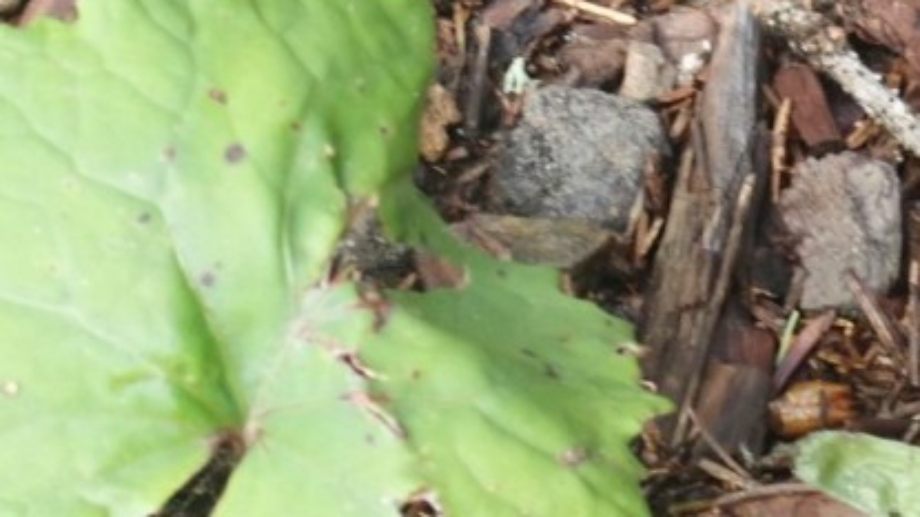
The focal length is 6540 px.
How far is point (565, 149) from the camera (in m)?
0.836
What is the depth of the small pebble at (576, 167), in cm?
84.2
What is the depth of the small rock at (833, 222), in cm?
83.5
